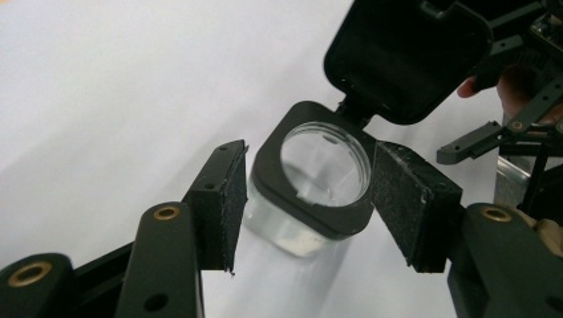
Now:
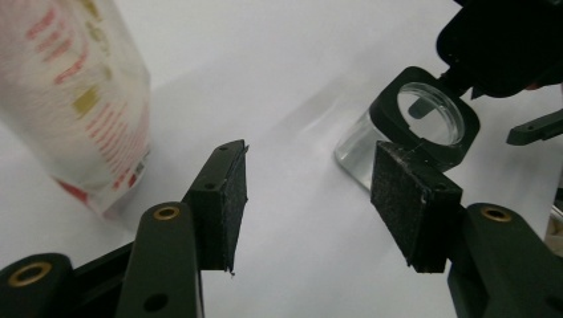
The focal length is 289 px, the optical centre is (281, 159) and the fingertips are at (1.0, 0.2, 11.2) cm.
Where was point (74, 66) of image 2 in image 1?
out of view
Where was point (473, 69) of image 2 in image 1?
[373, 93]
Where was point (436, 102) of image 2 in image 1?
[338, 140]
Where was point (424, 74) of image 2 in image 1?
[317, 109]
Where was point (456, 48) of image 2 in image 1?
[348, 72]
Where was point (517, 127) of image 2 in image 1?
[443, 148]
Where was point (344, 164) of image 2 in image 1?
[251, 225]
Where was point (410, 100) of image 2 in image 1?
[309, 141]
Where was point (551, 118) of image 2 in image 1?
[478, 135]
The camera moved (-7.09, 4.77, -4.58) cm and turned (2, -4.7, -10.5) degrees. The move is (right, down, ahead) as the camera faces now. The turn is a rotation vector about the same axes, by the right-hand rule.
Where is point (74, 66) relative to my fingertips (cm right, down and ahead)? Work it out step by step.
Match in image 1: out of view, so can't triangulate
Estimated depth ≈ 11.3 cm
Right of the camera = (x - centre x) · depth / focal length = (74 - 281) · 11.3 / 289 = -8.1 cm
Down from the camera = (y - centre y) · depth / focal length = (66 - 159) · 11.3 / 289 = -3.6 cm
From the fingertips = (right, down, depth) - fingertips = (-8.1, -3.6, 11.3) - (1.0, 0.2, 11.2) = (-9.1, -3.8, 0.1) cm
Between the fingers? no
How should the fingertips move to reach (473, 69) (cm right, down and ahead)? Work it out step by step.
Match in image 1: (373, 93)
Lens distortion: small
Without the rotation = (373, 93) rotated by (-2, 4.7, 10.5) degrees = (409, 122)
Shift in x = 409 - 473 = -64 px
Pixels from centre = 409 - 281 = 128 px
Depth = (focal length · move right - pixels from centre · move ahead) / shift = (289 · (-7.09) - 128 · (-4.58)) / (-64) = (-2049.01 - (-586.24)) / (-64) = -1462.77 / (-64) = 22.9 cm
Right of the camera ≈ 15.4 cm
Down from the camera ≈ -7.2 cm
From the fingertips = (right, down, depth) - fingertips = (15.4, -7.2, 22.9) - (1.0, 0.2, 11.2) = (14.4, -7.4, 11.7) cm
Between the fingers? no
